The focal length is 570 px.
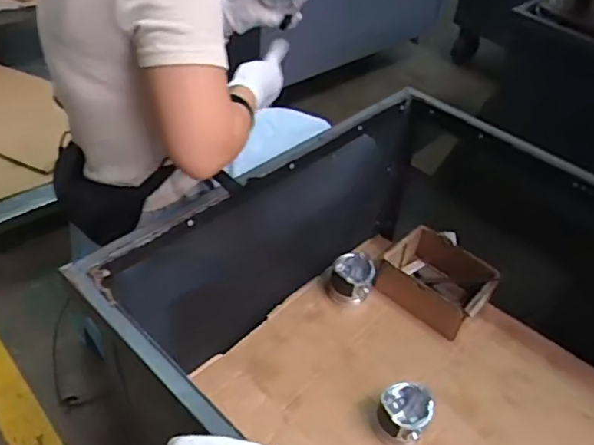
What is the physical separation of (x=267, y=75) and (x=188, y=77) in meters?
0.25

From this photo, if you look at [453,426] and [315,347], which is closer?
[453,426]

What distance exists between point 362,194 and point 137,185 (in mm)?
502

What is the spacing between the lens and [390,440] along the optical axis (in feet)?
2.98

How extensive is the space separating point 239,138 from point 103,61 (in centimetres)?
19.3

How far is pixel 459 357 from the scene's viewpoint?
1.05 m

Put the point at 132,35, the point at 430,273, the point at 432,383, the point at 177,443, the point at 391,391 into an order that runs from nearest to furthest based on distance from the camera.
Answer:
the point at 177,443 < the point at 132,35 < the point at 391,391 < the point at 432,383 < the point at 430,273

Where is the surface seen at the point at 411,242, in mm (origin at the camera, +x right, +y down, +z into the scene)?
(233, 40, 1149)

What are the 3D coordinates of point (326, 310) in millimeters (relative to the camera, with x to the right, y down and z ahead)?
(58, 173, 1117)

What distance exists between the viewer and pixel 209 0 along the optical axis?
2.129 feet

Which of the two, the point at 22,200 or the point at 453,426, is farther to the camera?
the point at 22,200

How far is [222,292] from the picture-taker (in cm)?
102.9

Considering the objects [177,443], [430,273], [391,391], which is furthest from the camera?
[430,273]

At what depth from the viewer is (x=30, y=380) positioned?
1.24 m

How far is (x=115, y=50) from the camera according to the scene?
68.3 centimetres

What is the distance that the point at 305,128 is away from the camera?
114.9 cm

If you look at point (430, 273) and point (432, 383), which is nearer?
point (432, 383)

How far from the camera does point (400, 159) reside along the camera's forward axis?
1.16 m

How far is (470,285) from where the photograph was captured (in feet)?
3.67

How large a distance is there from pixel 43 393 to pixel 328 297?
65.8 cm

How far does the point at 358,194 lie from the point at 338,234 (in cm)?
9.5

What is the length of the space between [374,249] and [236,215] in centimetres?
39.7

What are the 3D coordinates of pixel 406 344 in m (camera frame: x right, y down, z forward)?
(0.207, 0.231, 1.073)
